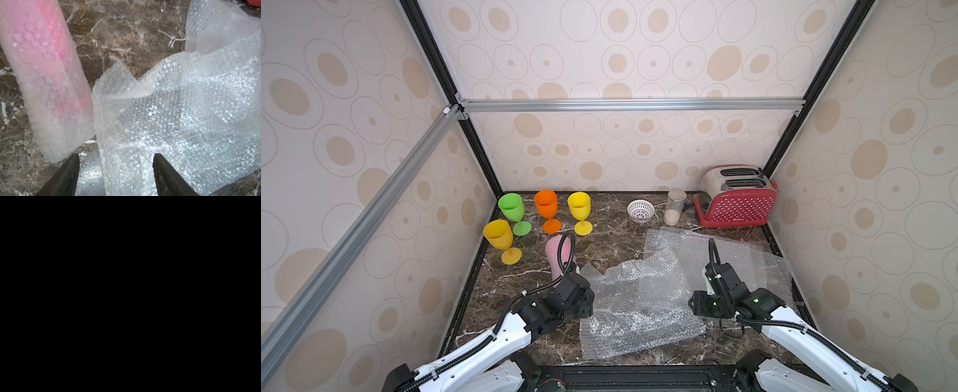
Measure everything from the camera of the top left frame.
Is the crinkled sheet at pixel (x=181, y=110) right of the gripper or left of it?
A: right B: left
A

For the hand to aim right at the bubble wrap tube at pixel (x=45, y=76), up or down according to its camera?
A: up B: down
A

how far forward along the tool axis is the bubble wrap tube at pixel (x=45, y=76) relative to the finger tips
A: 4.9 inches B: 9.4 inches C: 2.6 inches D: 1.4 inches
C

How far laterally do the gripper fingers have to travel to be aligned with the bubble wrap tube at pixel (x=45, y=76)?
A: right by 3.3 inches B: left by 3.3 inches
B

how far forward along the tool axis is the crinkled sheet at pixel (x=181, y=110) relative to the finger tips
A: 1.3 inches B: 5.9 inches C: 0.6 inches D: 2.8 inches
B

